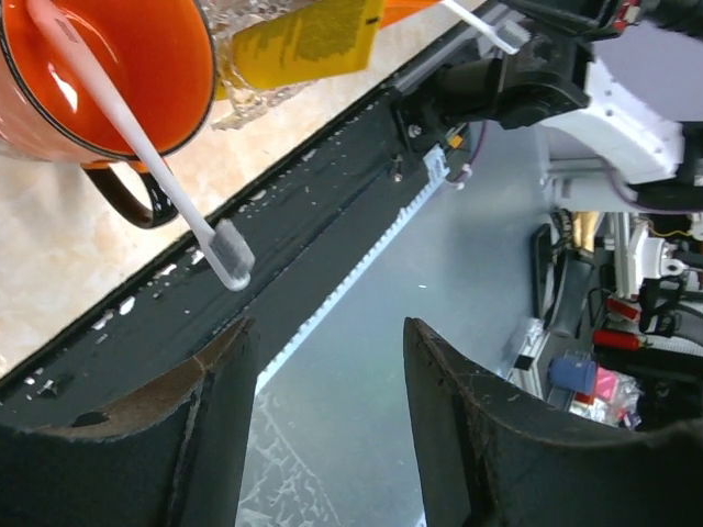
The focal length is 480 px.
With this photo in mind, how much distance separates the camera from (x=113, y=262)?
27.6 cm

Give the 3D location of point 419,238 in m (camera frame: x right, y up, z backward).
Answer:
(0.074, 0.027, -0.532)

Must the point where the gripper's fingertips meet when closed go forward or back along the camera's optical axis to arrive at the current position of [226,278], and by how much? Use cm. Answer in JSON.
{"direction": "forward", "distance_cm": 2.0}

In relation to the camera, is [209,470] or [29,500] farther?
[209,470]

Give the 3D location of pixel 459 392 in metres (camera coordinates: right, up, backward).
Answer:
(0.019, -0.023, -0.086)

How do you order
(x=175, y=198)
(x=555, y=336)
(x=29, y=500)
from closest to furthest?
(x=29, y=500) < (x=175, y=198) < (x=555, y=336)

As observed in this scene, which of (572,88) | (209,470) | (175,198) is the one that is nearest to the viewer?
(209,470)

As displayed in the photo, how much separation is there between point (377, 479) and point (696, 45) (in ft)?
2.267

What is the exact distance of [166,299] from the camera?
0.303 m

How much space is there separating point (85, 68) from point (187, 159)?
4.35 inches

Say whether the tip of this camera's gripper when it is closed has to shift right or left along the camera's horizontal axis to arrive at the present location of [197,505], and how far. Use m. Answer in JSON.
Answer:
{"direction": "left", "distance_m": 0.019}

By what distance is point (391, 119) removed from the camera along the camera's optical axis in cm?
47.5

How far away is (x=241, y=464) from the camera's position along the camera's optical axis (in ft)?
0.387

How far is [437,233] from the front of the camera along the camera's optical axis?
0.563 metres

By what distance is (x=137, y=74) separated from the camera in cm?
23.7

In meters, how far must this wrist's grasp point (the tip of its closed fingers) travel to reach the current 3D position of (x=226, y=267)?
0.046

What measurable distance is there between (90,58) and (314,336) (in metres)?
0.274

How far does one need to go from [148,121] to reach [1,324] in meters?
0.130

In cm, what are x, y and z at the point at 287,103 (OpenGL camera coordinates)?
(-5.1, 12.5, -37.0)

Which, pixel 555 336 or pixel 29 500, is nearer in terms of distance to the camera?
pixel 29 500

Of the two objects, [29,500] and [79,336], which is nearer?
[29,500]

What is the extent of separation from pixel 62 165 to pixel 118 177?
33 millimetres

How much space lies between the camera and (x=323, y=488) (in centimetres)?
44.1

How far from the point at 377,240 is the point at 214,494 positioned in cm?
38.8

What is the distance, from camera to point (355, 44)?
202 millimetres

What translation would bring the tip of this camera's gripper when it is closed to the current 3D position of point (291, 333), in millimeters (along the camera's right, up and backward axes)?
(-43, -38, -240)

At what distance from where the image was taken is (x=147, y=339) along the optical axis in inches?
11.63
